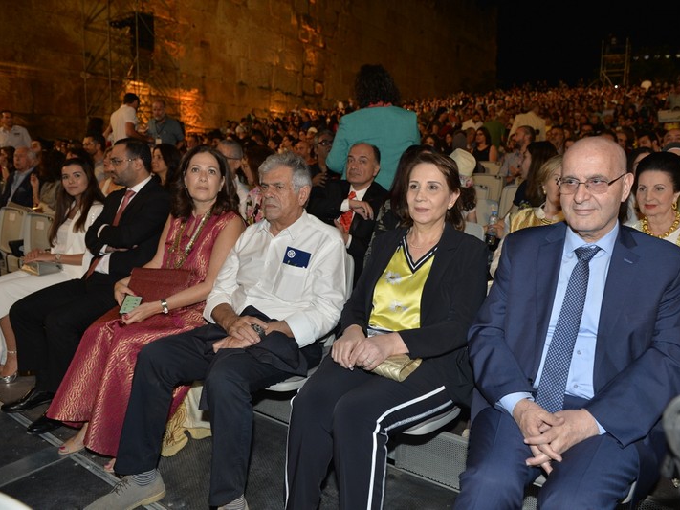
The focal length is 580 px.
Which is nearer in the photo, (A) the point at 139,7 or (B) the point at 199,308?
(B) the point at 199,308

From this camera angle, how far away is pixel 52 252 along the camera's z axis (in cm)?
414

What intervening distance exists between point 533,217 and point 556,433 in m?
1.67

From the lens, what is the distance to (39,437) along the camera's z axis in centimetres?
317

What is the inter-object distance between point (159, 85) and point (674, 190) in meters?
14.6

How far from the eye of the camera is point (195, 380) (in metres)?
2.77

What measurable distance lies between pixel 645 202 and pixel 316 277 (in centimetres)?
165

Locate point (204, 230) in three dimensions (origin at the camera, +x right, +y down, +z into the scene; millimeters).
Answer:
(-736, -135, 3163)

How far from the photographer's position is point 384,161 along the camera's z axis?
4.10m

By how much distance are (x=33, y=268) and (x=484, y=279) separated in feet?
10.4

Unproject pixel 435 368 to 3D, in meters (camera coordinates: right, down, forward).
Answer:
(0.37, 0.45, 2.27)

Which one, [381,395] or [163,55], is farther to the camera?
[163,55]

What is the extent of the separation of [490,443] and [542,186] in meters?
1.92

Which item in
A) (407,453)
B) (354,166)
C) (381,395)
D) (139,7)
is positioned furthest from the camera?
(139,7)

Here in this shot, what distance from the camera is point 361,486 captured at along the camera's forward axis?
6.50ft

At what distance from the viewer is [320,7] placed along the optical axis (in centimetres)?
1996

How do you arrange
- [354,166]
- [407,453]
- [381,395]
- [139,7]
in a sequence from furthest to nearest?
[139,7], [354,166], [407,453], [381,395]

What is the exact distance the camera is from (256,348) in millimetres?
2458

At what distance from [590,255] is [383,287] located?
2.80 ft

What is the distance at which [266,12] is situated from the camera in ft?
58.9

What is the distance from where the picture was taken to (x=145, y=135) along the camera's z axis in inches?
347

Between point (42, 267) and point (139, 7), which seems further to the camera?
point (139, 7)

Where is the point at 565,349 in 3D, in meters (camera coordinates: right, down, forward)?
(0.74, 0.31, 1.89)
